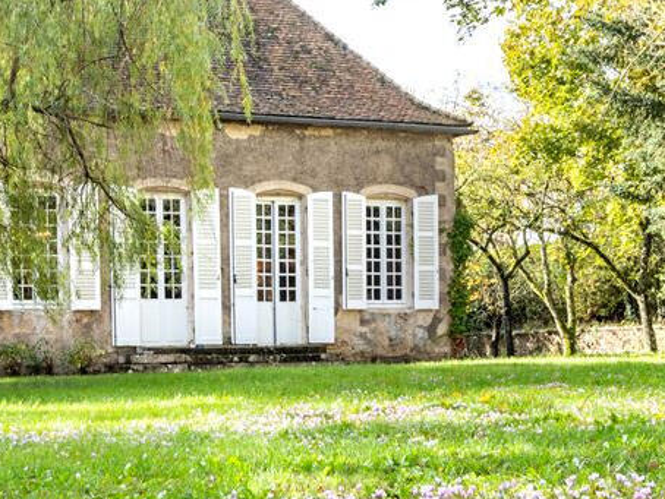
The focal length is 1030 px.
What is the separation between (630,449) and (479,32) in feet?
17.0

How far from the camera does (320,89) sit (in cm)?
1966

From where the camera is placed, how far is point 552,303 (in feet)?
92.5

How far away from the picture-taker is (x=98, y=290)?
1755 centimetres

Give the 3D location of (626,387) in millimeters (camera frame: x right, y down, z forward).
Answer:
(2893, 1368, 10416)

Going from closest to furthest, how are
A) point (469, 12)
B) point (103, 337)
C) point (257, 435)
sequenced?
1. point (257, 435)
2. point (469, 12)
3. point (103, 337)

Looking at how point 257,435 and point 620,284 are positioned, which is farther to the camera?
point 620,284

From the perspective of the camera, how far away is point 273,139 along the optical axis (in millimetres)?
18838

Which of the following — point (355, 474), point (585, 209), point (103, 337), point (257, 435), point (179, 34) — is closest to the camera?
point (355, 474)

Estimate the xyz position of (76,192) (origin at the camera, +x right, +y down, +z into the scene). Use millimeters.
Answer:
(-3160, -708, 12584)

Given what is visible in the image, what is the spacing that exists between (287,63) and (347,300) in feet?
15.5

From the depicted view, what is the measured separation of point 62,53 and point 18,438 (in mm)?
5398

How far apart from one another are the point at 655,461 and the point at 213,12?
900cm

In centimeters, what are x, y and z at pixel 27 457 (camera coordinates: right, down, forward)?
(-187, 128, 617)

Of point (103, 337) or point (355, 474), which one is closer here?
point (355, 474)

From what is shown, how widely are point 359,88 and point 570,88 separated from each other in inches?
201

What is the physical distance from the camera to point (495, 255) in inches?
1183

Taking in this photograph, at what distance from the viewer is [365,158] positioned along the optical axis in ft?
64.5

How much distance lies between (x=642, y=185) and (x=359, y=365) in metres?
7.74

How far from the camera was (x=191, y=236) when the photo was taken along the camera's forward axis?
18.3 metres

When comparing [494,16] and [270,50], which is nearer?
[494,16]

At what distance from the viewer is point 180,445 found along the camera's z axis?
21.4ft

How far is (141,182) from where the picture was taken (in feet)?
58.7
